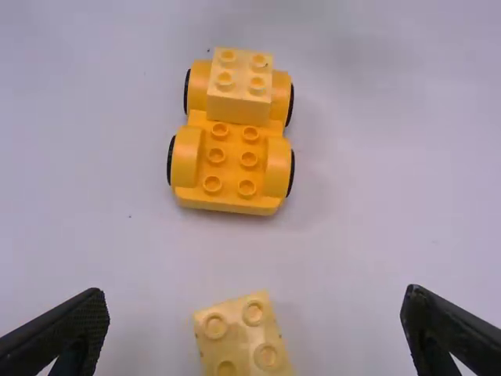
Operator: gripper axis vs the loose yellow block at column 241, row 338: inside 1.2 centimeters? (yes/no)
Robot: no
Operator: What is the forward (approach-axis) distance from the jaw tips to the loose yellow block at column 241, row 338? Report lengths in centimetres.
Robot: About 1.1 centimeters, forward only.
